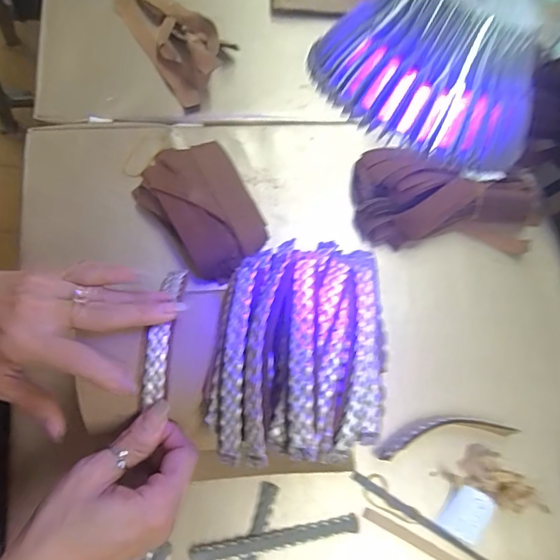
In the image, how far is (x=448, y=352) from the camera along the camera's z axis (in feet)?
1.437

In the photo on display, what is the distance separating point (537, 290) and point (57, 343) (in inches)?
17.13

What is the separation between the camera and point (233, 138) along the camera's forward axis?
47.9cm

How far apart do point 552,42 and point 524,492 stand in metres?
0.501

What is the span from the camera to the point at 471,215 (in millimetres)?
466

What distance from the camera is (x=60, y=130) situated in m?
0.454

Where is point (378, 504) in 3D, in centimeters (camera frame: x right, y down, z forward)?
(8.1, 18.8, 37.2)

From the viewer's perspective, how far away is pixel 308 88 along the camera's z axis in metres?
0.520

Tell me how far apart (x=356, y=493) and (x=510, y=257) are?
275 millimetres

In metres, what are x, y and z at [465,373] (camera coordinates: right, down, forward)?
(0.172, 0.089, 0.432)

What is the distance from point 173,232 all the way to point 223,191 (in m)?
0.061

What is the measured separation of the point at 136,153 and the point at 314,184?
7.10 inches

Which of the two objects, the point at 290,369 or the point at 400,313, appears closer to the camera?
the point at 290,369

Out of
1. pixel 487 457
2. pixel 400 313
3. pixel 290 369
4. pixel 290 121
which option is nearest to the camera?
pixel 290 369

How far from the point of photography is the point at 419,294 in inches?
17.78

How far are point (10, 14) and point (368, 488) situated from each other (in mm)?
1464

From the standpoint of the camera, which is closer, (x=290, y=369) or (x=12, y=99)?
(x=290, y=369)

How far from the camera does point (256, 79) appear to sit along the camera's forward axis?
528 millimetres

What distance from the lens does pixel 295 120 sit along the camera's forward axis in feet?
1.682

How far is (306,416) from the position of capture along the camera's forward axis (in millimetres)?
252

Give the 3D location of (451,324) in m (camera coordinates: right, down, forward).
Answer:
(0.163, 0.045, 0.446)

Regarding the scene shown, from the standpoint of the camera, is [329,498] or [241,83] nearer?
[329,498]

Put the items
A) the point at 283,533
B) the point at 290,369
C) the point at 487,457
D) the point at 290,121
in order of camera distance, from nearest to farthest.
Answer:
the point at 290,369
the point at 283,533
the point at 487,457
the point at 290,121
